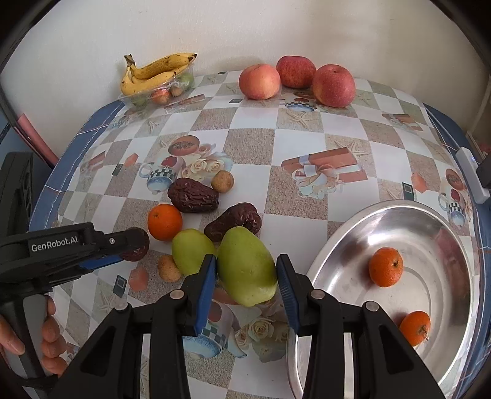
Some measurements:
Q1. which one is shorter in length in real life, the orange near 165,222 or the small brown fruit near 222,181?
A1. The small brown fruit.

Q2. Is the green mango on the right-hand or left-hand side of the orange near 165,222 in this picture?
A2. Right.

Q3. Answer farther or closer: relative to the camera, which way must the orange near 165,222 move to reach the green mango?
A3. Closer.

